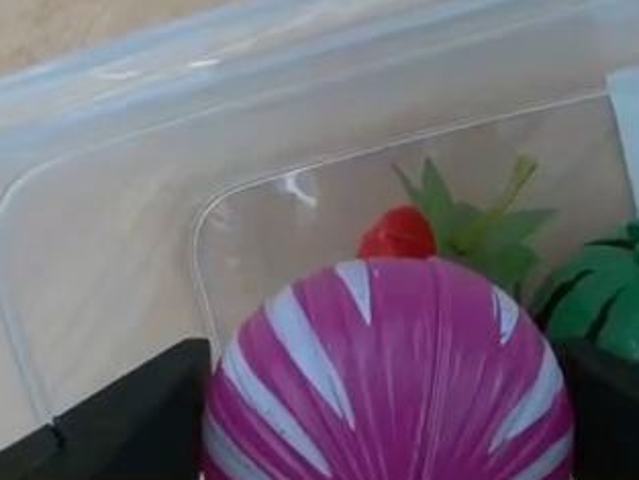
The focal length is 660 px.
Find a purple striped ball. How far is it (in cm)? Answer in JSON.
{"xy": [388, 413], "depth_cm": 8.3}
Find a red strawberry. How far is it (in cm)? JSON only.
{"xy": [397, 240], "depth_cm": 15.5}
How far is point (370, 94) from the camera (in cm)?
15.6
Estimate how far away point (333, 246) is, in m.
0.163
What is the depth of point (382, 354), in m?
0.084
